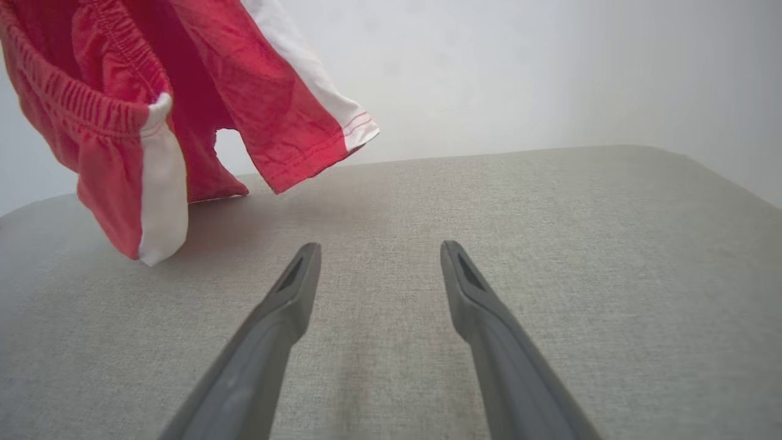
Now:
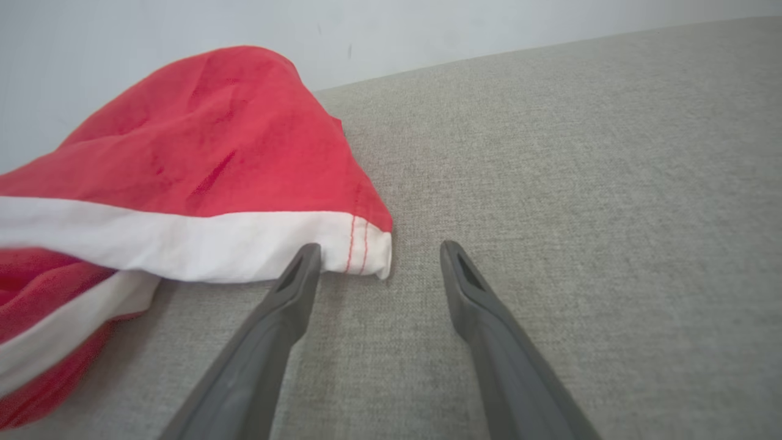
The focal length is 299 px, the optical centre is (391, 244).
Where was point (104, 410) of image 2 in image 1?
[161, 387]
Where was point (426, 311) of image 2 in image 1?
[374, 328]
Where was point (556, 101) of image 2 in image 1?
[469, 203]
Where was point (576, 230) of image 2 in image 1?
hidden
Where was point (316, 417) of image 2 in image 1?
[307, 384]
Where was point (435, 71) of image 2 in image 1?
[398, 169]
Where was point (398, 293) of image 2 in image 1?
[359, 318]
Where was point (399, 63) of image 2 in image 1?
[375, 150]
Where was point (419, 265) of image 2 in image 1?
[372, 302]
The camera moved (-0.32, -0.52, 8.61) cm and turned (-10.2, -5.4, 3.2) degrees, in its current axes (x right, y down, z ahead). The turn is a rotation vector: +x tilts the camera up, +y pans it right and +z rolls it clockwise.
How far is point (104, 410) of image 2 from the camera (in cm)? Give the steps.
In image 1: (161, 387)
Lens distortion: too large to triangulate
Depth ≈ 10.8 cm
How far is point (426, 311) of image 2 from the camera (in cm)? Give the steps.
In image 1: (374, 328)
Lens distortion: small
Without the rotation = (374, 328) rotated by (10.2, 5.4, -3.2) degrees = (405, 273)
Shift in y = 273 - 311 = -38 px
Pixels from centre = 273 - 244 = 29 px
Depth = (focal length * move down - pixels from centre * move ahead) / shift = (299 * (-0.52) - 29 * 8.61) / (-38) = (-155.48 - 249.69) / (-38) = -405.17 / (-38) = 10.7 cm
